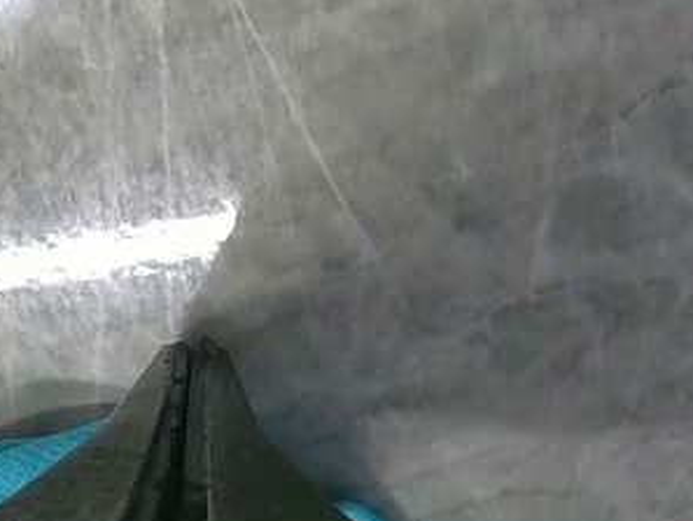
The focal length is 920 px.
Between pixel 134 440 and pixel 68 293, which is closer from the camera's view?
pixel 134 440

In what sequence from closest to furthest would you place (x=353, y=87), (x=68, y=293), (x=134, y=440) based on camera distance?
(x=134, y=440) → (x=353, y=87) → (x=68, y=293)

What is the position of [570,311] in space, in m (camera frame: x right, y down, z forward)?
(0.031, 0.007, 0.135)

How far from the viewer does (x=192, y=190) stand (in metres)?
0.135

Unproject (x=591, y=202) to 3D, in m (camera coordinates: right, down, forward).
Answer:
(0.032, -0.008, 0.127)

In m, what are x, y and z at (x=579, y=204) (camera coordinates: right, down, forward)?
(0.031, -0.008, 0.127)

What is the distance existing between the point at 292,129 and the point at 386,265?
24 millimetres

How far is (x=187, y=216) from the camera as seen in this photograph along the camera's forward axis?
0.449 ft

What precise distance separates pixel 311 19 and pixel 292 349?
2.04 inches

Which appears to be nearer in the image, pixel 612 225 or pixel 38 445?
pixel 612 225

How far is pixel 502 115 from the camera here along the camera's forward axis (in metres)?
0.123

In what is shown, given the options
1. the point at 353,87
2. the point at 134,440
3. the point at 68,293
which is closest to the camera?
the point at 134,440

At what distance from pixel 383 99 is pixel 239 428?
0.048 meters

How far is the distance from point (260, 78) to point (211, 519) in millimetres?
66

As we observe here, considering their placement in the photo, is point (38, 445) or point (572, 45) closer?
point (572, 45)

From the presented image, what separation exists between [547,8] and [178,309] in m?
0.070

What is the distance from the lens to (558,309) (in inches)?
5.31

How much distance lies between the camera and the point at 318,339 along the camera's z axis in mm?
143

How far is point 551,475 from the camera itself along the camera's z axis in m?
0.148

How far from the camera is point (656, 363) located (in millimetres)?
137

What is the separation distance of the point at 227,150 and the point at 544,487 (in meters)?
0.073

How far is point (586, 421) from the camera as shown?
0.143m

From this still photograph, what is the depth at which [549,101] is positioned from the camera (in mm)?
121
